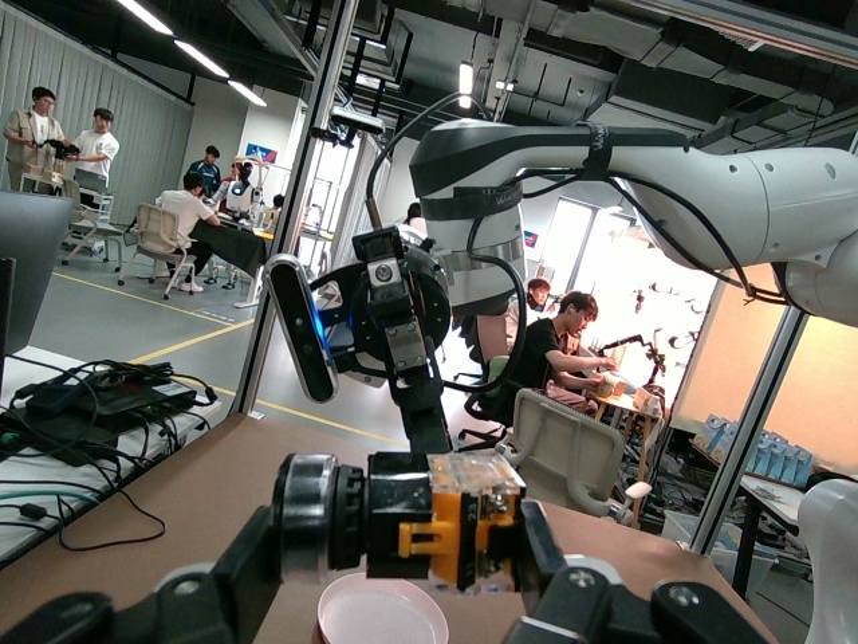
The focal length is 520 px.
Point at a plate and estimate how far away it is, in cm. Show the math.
Position in the image: (380, 611)
Opposite edges: (318, 608), (439, 608)
Span in the image = 439 - 318 = 121 px
True span ≈ 18.2 cm
Depth = focal length * true span / span in the image = 520 * 18.2 / 121 = 78.2 cm
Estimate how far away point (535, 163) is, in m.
0.414
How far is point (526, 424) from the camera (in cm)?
216.2
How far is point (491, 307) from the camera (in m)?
0.440
